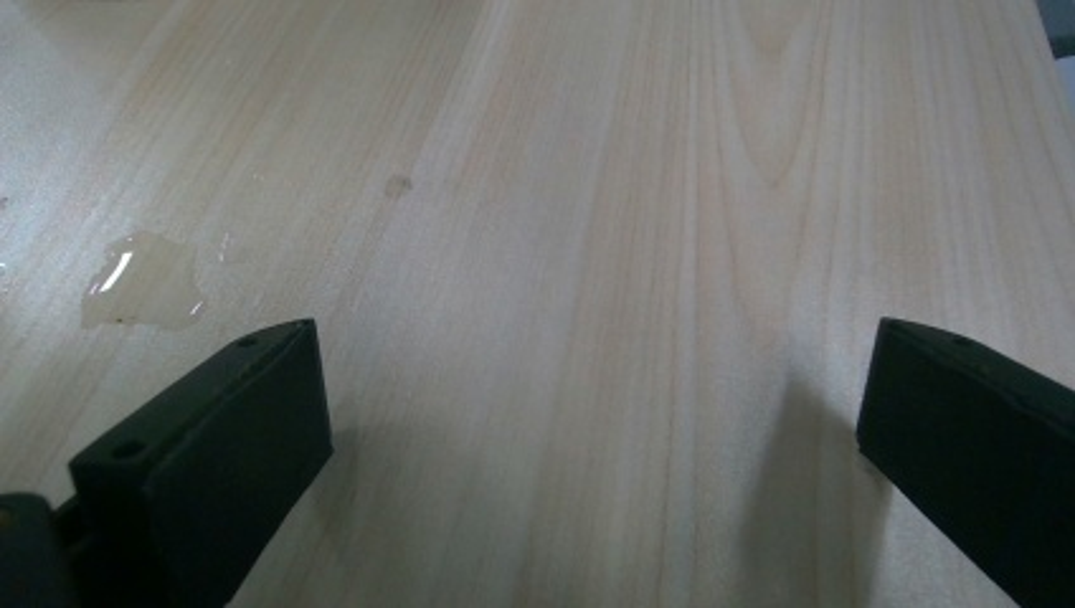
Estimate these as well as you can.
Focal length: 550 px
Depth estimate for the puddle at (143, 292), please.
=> 10.9cm.
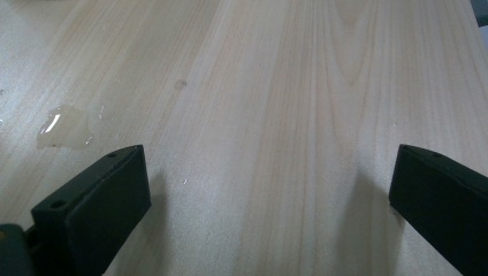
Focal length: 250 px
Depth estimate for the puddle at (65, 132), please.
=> 10.9cm.
